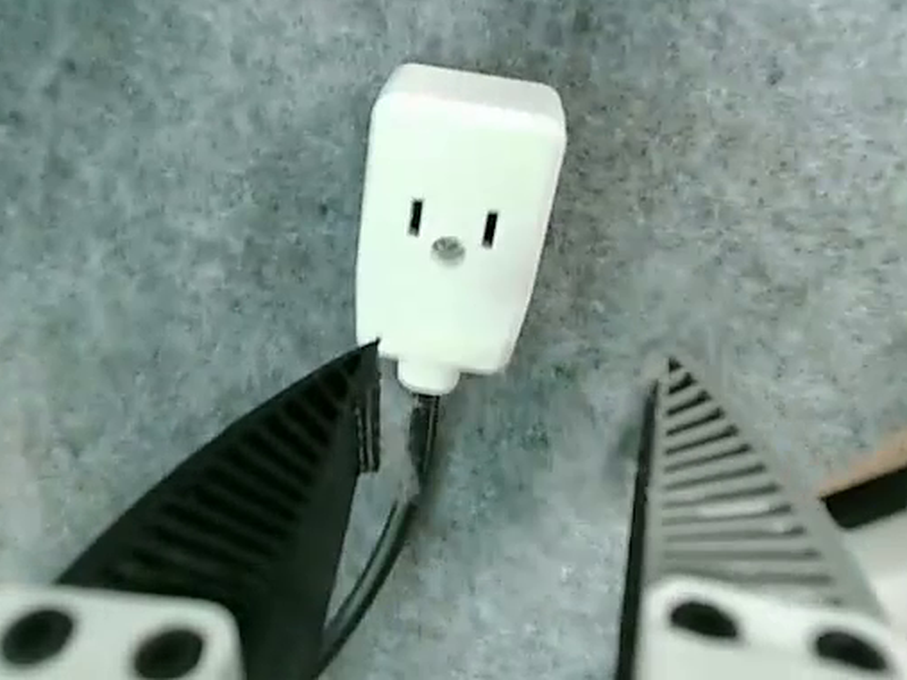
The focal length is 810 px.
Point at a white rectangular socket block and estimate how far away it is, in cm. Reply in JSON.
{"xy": [464, 147], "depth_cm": 11.6}
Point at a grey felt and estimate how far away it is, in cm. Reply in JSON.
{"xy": [126, 31], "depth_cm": 14.2}
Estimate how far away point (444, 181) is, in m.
0.119
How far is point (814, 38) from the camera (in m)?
0.132
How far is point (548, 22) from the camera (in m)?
0.134
